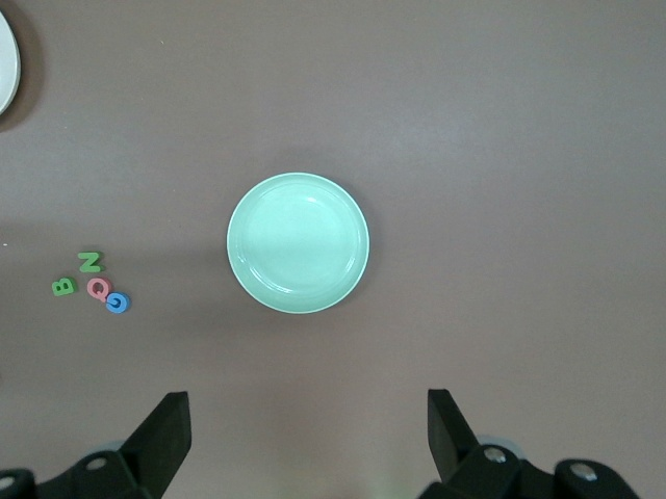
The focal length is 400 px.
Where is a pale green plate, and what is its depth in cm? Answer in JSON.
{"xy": [300, 242], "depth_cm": 58.1}
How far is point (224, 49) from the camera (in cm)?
54.6
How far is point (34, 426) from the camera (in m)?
0.646
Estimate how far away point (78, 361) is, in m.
0.626
